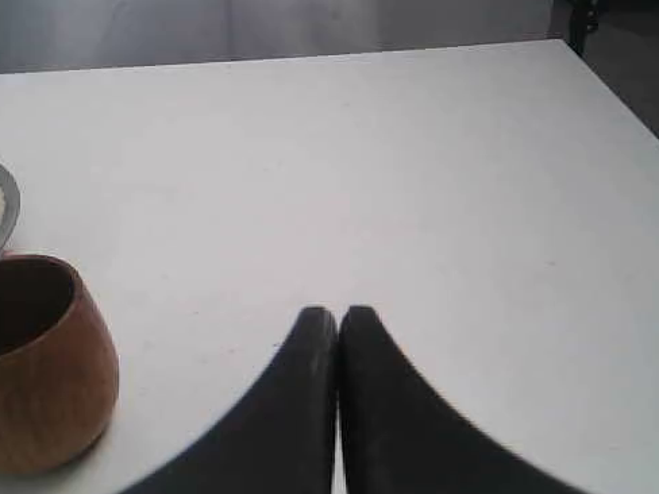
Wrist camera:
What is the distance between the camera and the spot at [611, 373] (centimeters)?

34

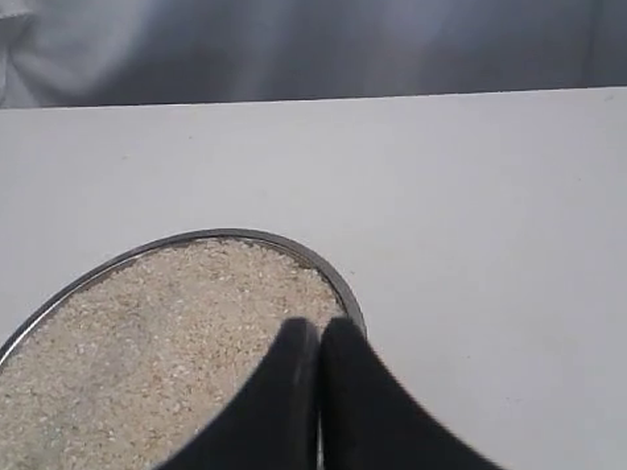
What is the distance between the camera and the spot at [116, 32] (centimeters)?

85

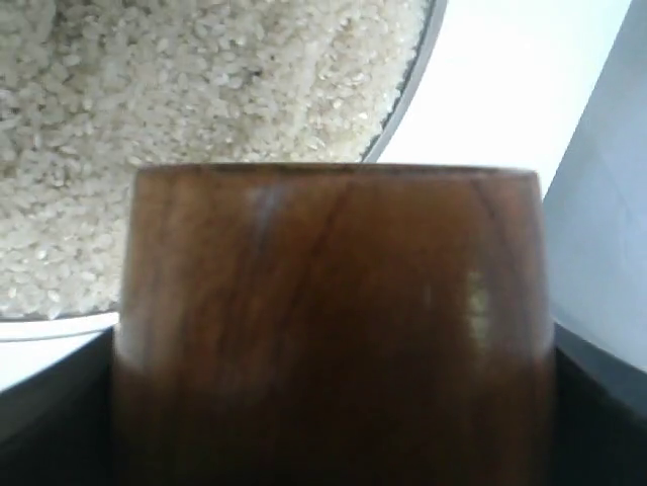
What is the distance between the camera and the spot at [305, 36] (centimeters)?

16

